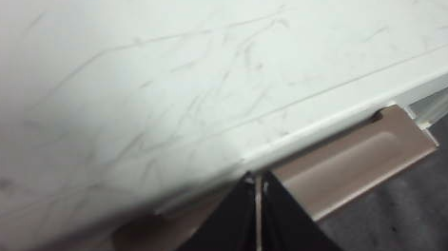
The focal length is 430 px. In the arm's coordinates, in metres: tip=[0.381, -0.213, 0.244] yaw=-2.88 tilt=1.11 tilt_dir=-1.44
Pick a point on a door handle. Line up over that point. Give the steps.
Door handle: pixel (357, 161)
Where the gripper would land: (249, 186)
Offset right in the image ~ 0.046 m
Offset up in the image ~ 0.023 m
Image right, in the arm's axes = (cos(yaw), sin(yaw)) = (cos(-2.88), sin(-2.88)) = (-0.966, -0.259)
Image up, in the arm's axes = (-sin(yaw), cos(yaw)) = (0.259, -0.966)
Move = offset right * image right + offset up * image up = 0.046 * (-0.966, -0.259) + 0.023 * (0.259, -0.966) = (-0.038, -0.034) m
New position = tip + move = (0.381, -0.213) + (-0.038, -0.034) = (0.343, -0.247) m
Length of the move = sqrt((-0.038)**2 + (-0.034)**2) = 0.051 m
Lined up before moving (within 0.02 m)? 0.051 >= 0.02, so no
